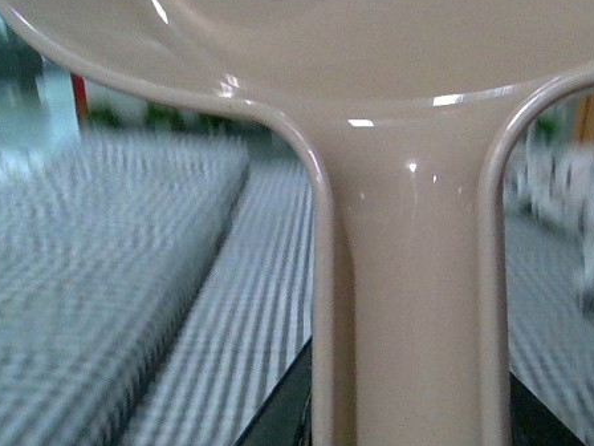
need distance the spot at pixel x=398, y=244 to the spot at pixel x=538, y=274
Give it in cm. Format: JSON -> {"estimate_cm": 89.0}
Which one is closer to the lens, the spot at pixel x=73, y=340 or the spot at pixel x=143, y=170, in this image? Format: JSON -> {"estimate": "spot at pixel x=73, y=340"}
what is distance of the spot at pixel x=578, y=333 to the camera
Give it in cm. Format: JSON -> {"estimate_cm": 69.4}
